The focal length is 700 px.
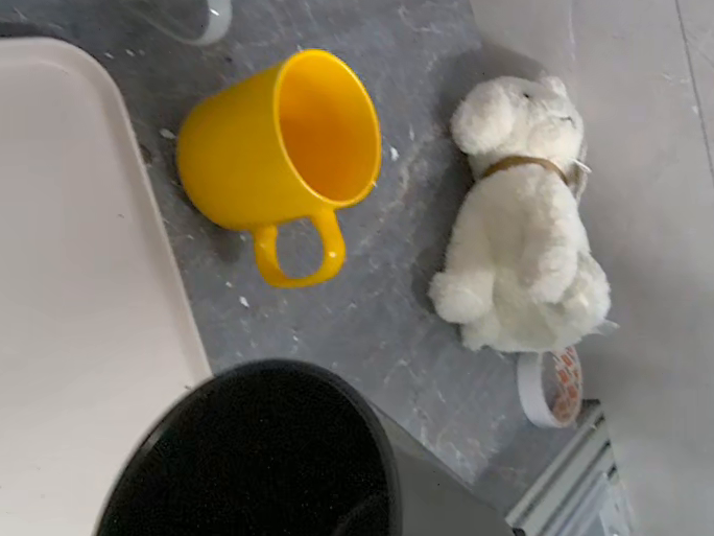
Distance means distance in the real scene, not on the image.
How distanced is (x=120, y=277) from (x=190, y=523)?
24.8cm

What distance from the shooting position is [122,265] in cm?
39.3

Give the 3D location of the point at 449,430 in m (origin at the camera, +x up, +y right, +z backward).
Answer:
(-0.126, 0.080, -0.577)

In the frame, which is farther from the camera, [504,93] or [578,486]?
[578,486]

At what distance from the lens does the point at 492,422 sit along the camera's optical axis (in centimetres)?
62.1

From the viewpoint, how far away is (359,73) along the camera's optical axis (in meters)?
0.556

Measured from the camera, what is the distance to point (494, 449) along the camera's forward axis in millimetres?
619

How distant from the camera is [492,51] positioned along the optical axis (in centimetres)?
72.1

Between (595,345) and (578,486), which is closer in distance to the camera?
(578,486)

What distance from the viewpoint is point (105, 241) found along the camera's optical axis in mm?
389

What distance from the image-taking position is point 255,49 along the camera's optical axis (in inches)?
19.11

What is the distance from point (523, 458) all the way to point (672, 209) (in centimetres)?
27.3

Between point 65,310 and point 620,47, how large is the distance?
545mm

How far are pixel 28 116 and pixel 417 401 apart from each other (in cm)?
32.7

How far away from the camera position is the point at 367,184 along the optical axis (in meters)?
0.400

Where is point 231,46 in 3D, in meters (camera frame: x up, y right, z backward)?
(0.136, -0.079, -0.471)

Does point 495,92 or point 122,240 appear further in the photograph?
point 495,92

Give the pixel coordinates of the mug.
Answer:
(252, 530)
